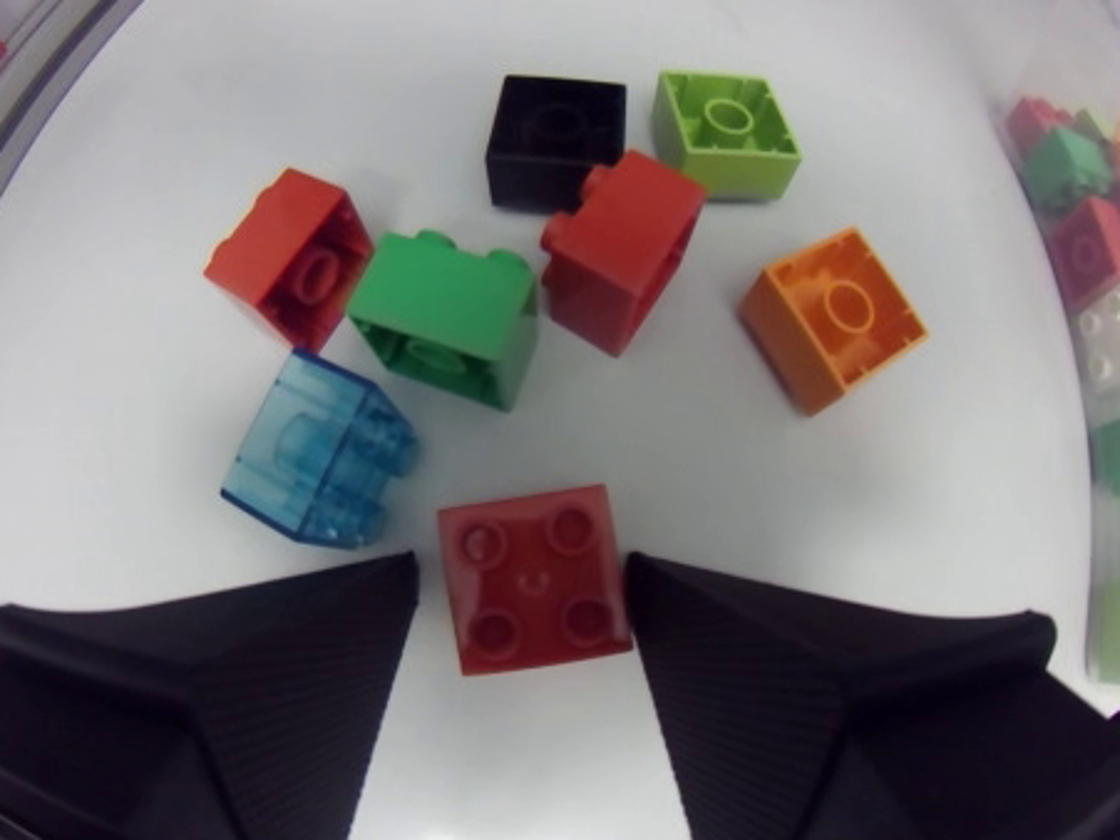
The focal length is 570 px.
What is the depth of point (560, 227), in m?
0.10
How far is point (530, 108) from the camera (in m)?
0.13
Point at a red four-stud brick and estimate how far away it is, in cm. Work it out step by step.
Pixel: (537, 577)
Edges: (447, 594), (619, 567)
Size in the image = sqrt((619 - 447)^2 + (594 - 567)^2) = 174 px
Actual size ≈ 3.1 cm
Depth = focal length * actual size / size in the image = 570 * 3.1 / 174 = 10.2 cm
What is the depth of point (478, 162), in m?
0.15
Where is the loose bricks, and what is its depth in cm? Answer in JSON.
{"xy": [445, 314], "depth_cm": 9.8}
